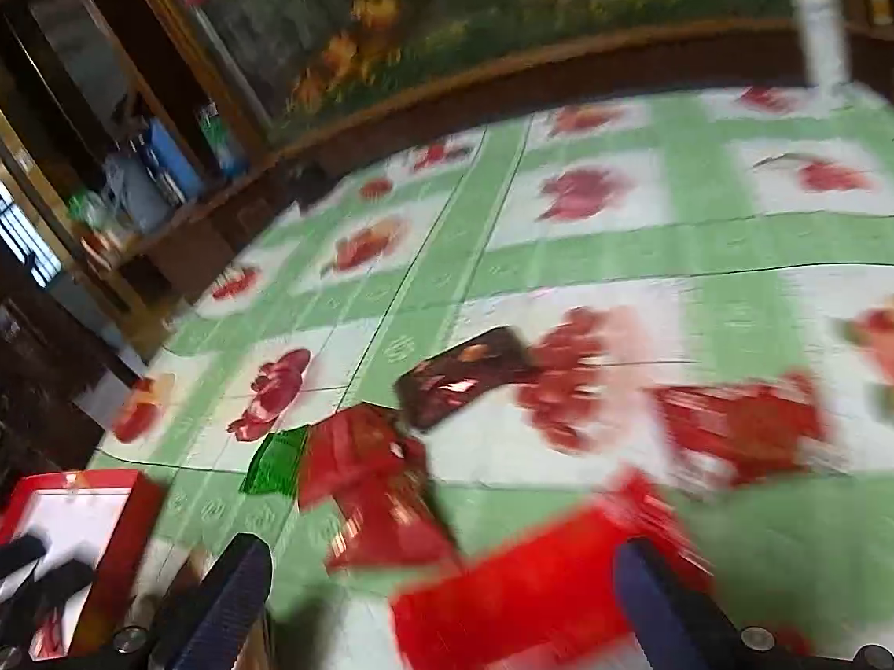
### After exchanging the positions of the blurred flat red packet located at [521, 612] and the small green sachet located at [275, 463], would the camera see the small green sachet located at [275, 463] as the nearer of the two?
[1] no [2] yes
[2] yes

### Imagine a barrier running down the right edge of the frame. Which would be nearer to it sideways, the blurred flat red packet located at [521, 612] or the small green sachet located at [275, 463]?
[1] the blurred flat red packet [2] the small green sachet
[1] the blurred flat red packet

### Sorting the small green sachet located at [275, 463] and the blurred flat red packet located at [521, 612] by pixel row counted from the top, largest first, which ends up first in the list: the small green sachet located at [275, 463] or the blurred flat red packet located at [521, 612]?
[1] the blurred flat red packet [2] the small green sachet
[1] the blurred flat red packet

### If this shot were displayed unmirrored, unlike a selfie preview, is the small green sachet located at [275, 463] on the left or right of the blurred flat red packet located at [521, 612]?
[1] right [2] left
[2] left

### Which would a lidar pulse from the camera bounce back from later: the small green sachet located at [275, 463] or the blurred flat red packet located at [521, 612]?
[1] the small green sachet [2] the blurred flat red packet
[1] the small green sachet

